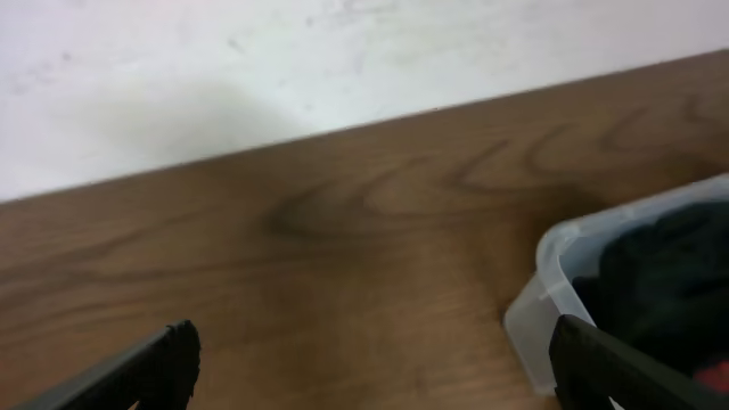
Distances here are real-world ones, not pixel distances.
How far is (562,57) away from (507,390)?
393mm

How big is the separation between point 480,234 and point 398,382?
0.166m

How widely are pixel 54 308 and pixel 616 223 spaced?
0.460m

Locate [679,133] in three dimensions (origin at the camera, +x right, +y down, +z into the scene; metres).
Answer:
(0.392, -0.092, 0.462)

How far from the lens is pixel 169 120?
36.0 cm

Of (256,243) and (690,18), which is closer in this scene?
(256,243)

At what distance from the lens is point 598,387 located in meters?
0.071

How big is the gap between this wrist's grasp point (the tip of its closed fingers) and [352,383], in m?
0.239

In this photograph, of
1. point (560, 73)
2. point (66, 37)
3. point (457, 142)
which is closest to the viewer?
point (66, 37)

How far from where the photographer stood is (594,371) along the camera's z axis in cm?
7.2

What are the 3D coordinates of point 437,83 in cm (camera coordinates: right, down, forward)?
(8.1, -14.4, 43.2)

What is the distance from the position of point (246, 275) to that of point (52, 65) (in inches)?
8.98

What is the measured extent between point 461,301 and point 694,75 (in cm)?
49.9

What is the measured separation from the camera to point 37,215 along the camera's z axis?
375 millimetres

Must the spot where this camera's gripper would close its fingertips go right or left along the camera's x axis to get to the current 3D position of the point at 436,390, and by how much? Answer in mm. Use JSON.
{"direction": "right", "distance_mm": 57}

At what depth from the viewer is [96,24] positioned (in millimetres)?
271

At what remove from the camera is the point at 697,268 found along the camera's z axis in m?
0.232

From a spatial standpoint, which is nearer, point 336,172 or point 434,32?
point 434,32

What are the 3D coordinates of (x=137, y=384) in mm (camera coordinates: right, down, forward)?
(-48, 37, 75)

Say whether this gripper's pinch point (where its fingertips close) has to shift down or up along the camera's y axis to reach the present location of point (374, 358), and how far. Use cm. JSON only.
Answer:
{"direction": "down", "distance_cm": 9.6}

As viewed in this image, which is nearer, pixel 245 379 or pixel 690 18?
pixel 245 379

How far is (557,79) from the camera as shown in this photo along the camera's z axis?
49.2 cm

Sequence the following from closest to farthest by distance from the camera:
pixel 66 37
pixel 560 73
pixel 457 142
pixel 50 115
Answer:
1. pixel 66 37
2. pixel 50 115
3. pixel 457 142
4. pixel 560 73

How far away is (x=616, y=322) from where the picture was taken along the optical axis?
9.89 inches

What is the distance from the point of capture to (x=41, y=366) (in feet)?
1.000

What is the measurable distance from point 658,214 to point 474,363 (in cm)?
18.1

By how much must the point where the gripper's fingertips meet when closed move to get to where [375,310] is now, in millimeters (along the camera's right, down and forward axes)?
(7, 61, 242)
